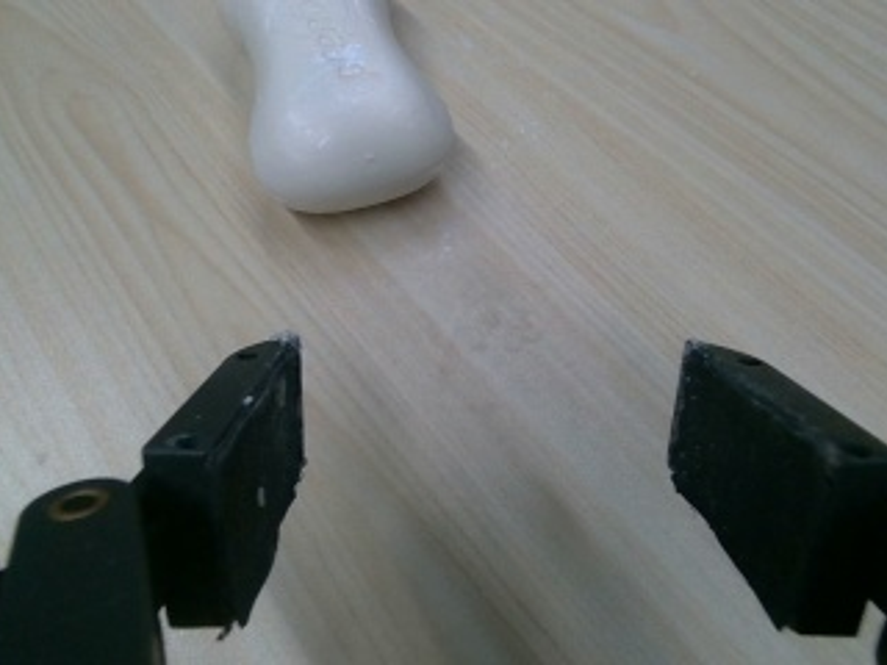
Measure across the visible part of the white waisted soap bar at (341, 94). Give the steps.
Real size: about 4.3 cm
Edges: (252, 111), (424, 80)
Apparent size = sqrt((424 - 252)^2 + (111 - 80)^2) = 175 px
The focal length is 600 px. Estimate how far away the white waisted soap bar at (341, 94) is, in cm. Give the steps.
Distance from the camera = focal length * real size / apparent size = 600 * 4.3 / 175 = 14.7 cm
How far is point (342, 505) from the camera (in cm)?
13.6
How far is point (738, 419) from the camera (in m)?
0.081
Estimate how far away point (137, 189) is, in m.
0.169
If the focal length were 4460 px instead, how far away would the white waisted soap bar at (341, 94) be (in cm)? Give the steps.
Distance from the camera = focal length * real size / apparent size = 4460 * 4.3 / 175 = 109.6 cm
